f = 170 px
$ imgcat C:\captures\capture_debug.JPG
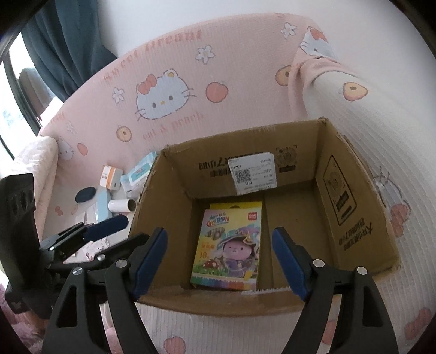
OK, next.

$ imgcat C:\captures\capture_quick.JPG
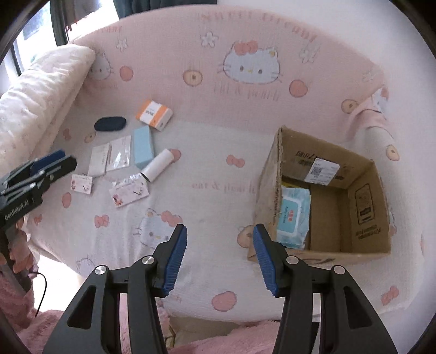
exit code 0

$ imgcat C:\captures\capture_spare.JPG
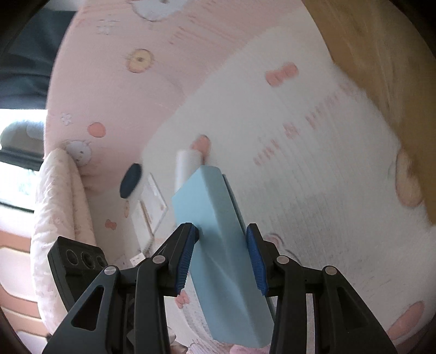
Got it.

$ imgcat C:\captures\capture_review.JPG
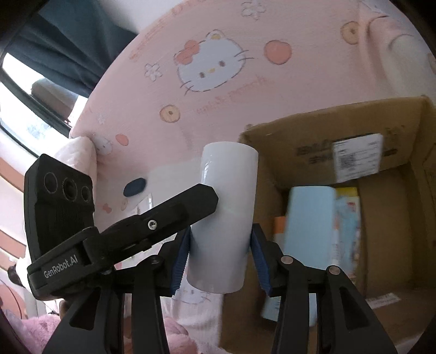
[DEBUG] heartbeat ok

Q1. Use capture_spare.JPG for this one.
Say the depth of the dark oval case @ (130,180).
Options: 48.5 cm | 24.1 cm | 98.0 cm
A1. 48.5 cm

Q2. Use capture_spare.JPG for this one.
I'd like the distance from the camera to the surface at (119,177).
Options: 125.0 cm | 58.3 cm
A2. 58.3 cm

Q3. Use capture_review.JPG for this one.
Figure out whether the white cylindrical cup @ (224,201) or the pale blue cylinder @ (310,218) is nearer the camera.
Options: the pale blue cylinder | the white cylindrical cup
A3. the white cylindrical cup

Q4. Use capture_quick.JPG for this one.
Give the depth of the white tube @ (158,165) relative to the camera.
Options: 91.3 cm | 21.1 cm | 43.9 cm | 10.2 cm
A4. 43.9 cm

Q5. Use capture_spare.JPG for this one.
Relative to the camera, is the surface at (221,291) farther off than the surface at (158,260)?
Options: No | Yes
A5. Yes

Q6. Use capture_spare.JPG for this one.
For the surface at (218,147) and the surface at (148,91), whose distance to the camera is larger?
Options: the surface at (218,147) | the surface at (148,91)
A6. the surface at (148,91)

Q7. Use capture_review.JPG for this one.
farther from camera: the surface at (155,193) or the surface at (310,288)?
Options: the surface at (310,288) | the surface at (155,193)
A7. the surface at (155,193)

